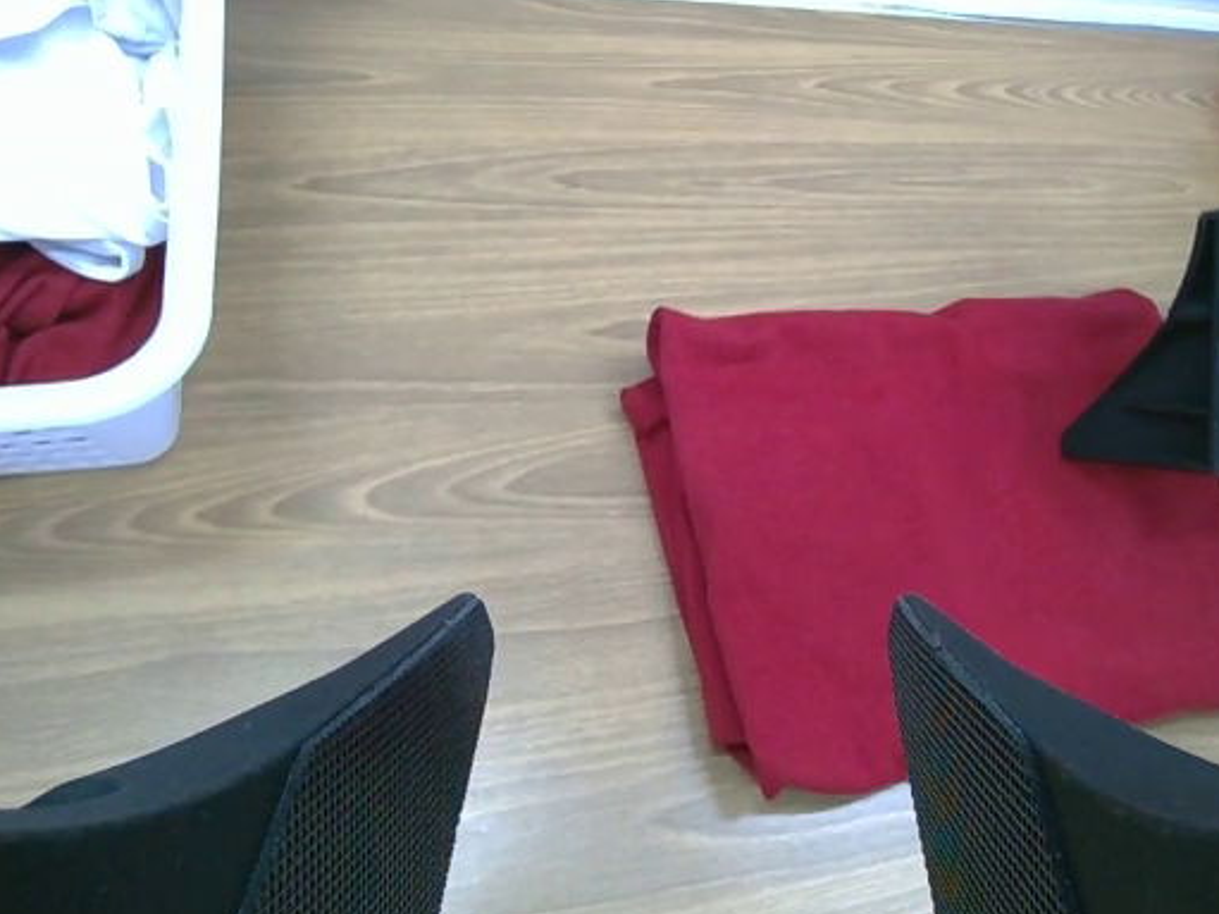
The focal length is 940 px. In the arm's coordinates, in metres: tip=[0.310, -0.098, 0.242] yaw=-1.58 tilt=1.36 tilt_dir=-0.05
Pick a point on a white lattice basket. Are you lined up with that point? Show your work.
White lattice basket: pixel (175, 371)
Going straight down, the gripper lands at: (580, 828)
Error right in the picture ≈ -0.137 m
Error up in the picture ≈ 0.111 m
Picture right, in the arm's axes = (cos(yaw), sin(yaw)) = (cos(-1.58), sin(-1.58)) = (-0.009, -1.000)
Picture up, in the arm's axes = (-sin(yaw), cos(yaw)) = (1.000, -0.009)
Move = error right × picture right + error up × picture up = -0.137 × (-0.009, -1.000) + 0.111 × (1.000, -0.009) = (0.112, 0.136) m
Target = tip + move = (0.310, -0.098) + (0.112, 0.136) = (0.422, 0.038) m
Distance to move = √(0.112² + 0.136²) = 0.176 m
Lined up (within 0.02 m)? 0.176 ≥ 0.02, so no
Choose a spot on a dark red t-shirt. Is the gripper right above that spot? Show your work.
Dark red t-shirt: pixel (957, 514)
Going straight down, the gripper lands at: (580, 828)
Error right in the picture ≈ 0.158 m
Error up in the picture ≈ 0.138 m
Picture right, in the arm's axes = (cos(yaw), sin(yaw)) = (cos(-1.58), sin(-1.58)) = (-0.009, -1.000)
Picture up, in the arm's axes = (-sin(yaw), cos(yaw)) = (1.000, -0.009)
Move = error right × picture right + error up × picture up = 0.158 × (-0.009, -1.000) + 0.138 × (1.000, -0.009) = (0.137, -0.159) m
Target = tip + move = (0.310, -0.098) + (0.137, -0.159) = (0.447, -0.257) m
Distance to move = √(0.137² + (-0.159)²) = 0.210 m
Lined up (within 0.02 m)? 0.210 ≥ 0.02, so no
